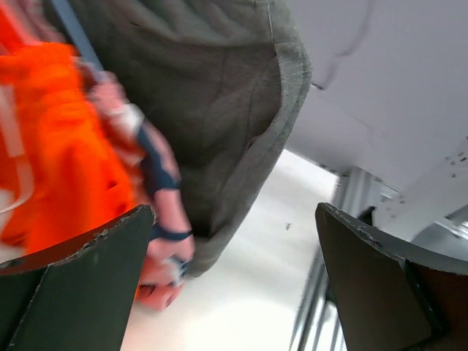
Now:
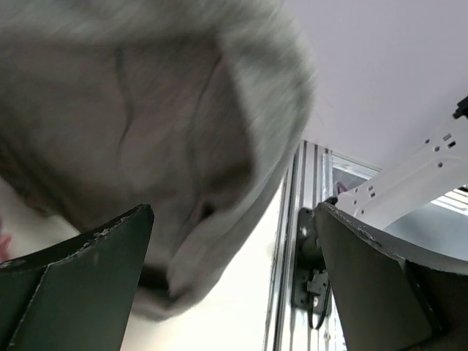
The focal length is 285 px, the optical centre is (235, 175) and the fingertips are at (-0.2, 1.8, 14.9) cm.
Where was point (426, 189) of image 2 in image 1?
[446, 197]
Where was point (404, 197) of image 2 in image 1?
[428, 204]
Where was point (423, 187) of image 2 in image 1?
[442, 195]
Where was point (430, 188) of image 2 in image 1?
[448, 195]
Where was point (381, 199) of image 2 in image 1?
[408, 205]
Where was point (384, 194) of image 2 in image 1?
[411, 201]
